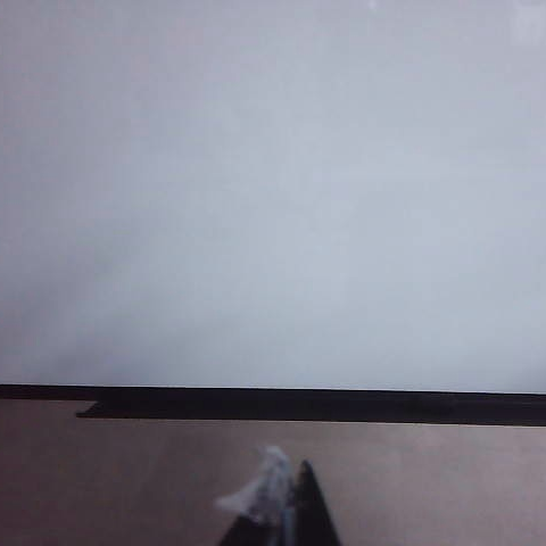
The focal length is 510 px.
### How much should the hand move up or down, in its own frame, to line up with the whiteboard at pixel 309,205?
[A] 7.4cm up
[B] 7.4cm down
B

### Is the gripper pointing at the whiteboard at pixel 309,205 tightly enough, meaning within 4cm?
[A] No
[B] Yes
A

